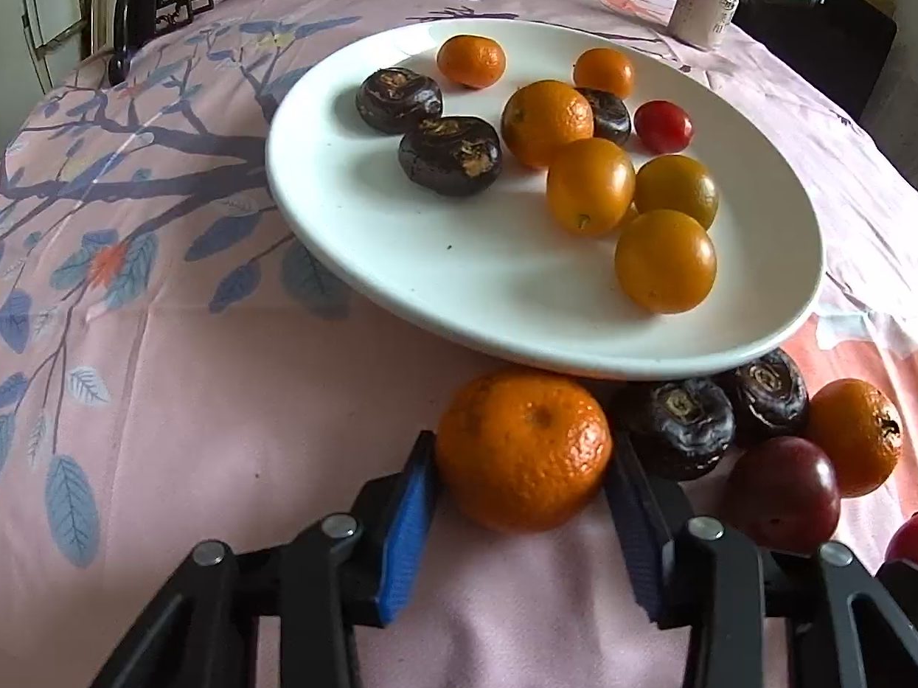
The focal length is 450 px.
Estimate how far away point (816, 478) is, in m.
0.10
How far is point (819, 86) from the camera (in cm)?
117.2
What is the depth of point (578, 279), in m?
0.17
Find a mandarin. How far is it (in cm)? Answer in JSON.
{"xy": [522, 450], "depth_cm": 9.9}
